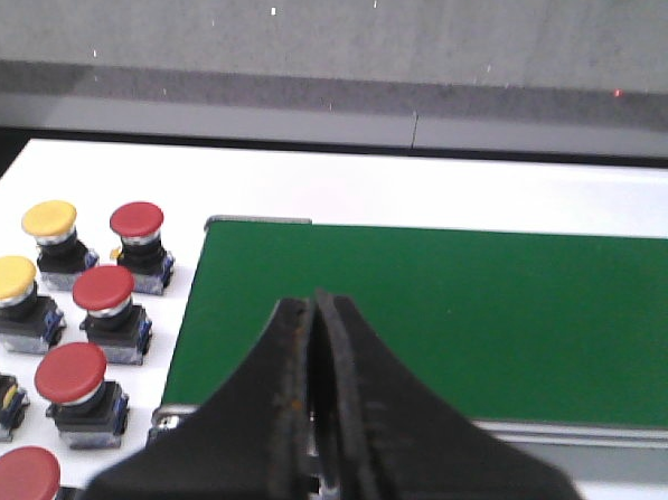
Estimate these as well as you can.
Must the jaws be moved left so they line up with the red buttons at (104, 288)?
Yes
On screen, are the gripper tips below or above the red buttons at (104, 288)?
Below
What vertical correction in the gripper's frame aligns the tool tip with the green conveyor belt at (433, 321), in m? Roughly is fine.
0.12 m down
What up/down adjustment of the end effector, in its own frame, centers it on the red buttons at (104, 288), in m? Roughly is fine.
0.10 m down
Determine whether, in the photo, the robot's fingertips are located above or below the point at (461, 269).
Below
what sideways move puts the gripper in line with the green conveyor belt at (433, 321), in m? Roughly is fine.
0.08 m to the right
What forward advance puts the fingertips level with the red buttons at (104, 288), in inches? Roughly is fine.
Approximately 9 in
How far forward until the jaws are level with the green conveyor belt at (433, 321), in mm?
Approximately 206 mm
